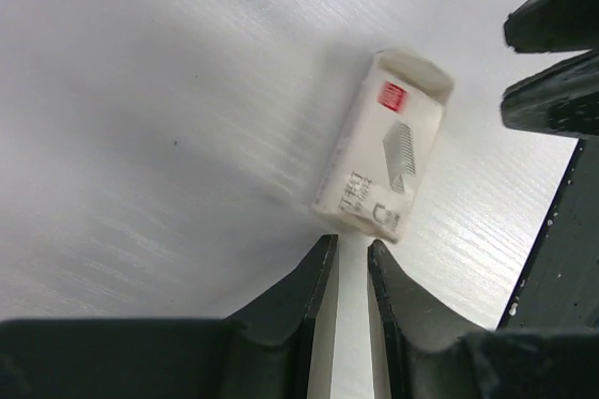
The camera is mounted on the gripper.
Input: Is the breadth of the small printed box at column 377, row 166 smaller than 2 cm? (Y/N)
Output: N
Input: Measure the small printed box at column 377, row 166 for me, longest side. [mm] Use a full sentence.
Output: Judging from the image, the small printed box at column 377, row 166 is about 67 mm long.
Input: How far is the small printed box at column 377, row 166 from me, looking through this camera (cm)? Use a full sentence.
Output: The small printed box at column 377, row 166 appears at a camera distance of 14.2 cm.
